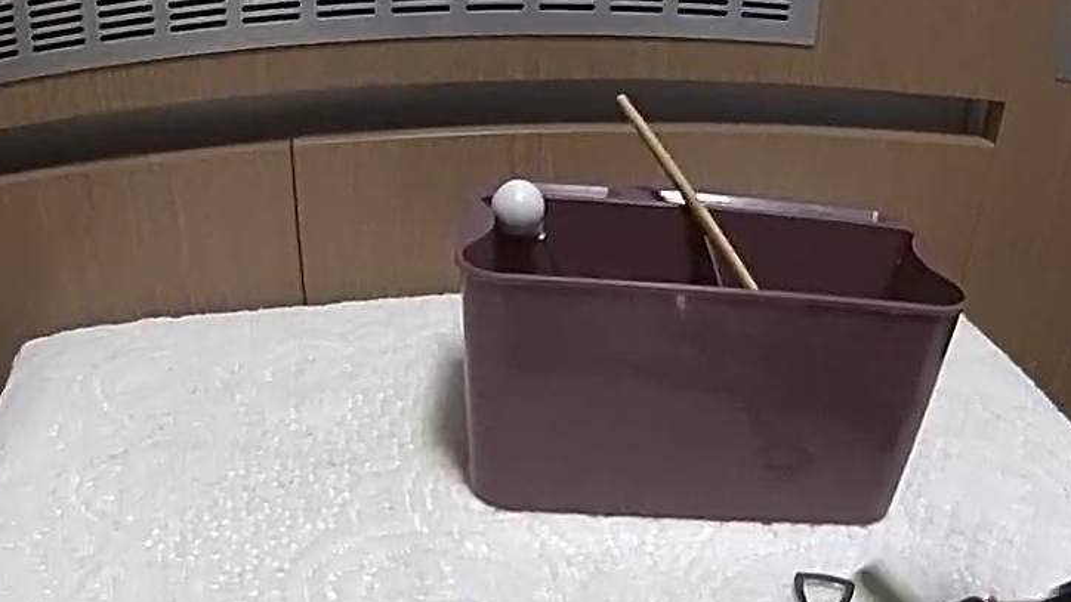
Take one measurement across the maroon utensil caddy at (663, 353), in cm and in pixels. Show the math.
True span ≈ 17.7 cm
Edge pixels: (465, 343), (939, 368)
Span in pixels = sqrt((939 - 465)^2 + (368 - 343)^2) = 475 px
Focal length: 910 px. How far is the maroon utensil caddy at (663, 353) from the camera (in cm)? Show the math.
Depth = focal length * true span / span in pixels = 910 * 17.7 / 475 = 33.9 cm
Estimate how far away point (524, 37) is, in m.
0.440
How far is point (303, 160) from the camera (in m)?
0.455
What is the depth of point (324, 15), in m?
0.411
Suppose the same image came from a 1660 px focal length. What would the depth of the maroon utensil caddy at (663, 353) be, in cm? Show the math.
Depth = focal length * true span / span in pixels = 1660 * 17.7 / 475 = 61.9 cm
